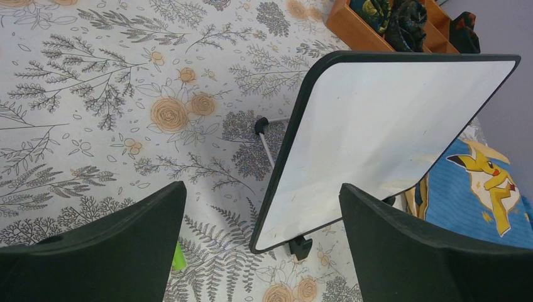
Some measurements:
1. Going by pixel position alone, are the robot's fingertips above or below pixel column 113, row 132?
below
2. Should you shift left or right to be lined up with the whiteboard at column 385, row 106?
right
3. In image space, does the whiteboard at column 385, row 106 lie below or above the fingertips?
above
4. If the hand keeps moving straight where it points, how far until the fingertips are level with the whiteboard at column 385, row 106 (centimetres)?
8.0
